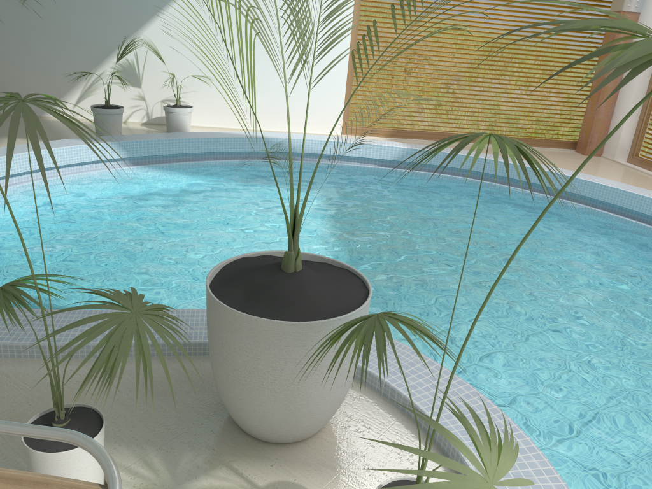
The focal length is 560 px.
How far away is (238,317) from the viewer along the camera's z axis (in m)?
2.00

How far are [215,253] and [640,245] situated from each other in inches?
174

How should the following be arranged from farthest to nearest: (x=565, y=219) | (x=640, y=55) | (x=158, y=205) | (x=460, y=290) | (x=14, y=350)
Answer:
1. (x=565, y=219)
2. (x=158, y=205)
3. (x=460, y=290)
4. (x=14, y=350)
5. (x=640, y=55)

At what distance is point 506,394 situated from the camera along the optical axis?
323cm

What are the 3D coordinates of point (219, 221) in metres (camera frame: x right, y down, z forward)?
(-1.03, -0.22, 5.49)

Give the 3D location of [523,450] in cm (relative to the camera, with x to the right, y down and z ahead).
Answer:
(80, 84, 229)

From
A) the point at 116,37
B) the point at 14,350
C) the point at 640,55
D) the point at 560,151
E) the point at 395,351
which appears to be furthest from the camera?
the point at 560,151

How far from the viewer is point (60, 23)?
25.5 ft

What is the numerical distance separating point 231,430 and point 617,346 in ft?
9.31

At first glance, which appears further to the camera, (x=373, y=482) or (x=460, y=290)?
(x=460, y=290)

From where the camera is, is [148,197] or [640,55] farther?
[148,197]

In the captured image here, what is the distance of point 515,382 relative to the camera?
335cm

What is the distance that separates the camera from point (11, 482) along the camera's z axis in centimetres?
120

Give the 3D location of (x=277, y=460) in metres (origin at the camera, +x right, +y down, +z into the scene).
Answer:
(-0.19, 0.85, 2.23)

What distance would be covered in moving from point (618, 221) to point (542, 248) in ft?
5.74

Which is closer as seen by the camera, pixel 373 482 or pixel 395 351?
pixel 395 351

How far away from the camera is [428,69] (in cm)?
915

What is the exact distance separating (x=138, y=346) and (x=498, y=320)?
3.10m

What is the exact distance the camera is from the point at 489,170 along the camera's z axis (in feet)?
26.0

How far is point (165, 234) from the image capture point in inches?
199

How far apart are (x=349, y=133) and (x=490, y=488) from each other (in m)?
8.16

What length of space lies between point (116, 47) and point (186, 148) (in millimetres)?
1966

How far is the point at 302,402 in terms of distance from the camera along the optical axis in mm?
2122
